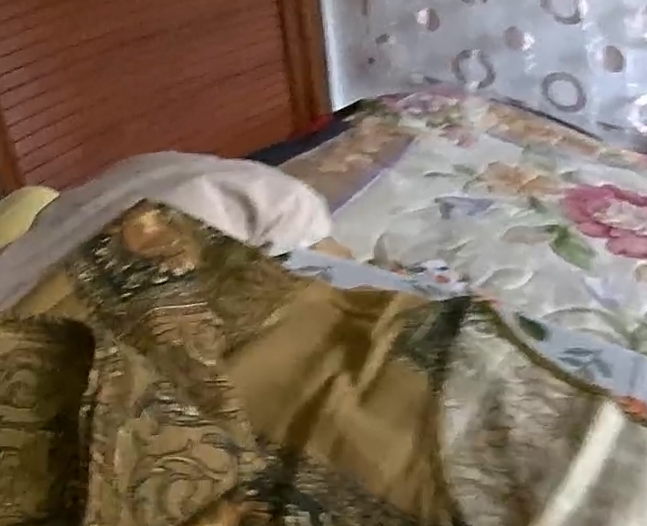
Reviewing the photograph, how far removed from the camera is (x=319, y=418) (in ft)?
0.681

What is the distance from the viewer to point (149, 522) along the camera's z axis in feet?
0.550

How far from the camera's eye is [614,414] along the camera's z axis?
0.200 meters

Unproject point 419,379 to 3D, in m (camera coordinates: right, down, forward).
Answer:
(0.039, 0.046, 0.222)

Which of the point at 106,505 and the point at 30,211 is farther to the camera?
the point at 30,211

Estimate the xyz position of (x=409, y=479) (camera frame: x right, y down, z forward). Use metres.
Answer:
(0.030, 0.073, 0.182)

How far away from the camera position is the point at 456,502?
0.172 meters

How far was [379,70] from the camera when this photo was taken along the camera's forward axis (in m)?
2.062

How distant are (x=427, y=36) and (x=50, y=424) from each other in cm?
197.0

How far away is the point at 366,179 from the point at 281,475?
2.673 ft

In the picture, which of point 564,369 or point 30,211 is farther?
point 30,211

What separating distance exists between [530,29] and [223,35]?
1.153 meters

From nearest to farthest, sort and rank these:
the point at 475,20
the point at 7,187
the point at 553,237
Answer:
the point at 7,187 → the point at 553,237 → the point at 475,20

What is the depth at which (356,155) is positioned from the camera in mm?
1038

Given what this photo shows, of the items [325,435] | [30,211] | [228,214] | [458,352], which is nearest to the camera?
[325,435]

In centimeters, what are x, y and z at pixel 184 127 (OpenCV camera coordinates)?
(-23.9, -24.6, 96.7)

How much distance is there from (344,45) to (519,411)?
208.9 centimetres

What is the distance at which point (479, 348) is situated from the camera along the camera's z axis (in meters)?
0.237

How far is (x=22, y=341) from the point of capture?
0.696 feet

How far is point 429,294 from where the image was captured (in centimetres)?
27.2

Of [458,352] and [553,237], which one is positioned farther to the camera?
[553,237]

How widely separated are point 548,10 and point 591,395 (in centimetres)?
177.6

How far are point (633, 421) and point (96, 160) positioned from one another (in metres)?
0.816
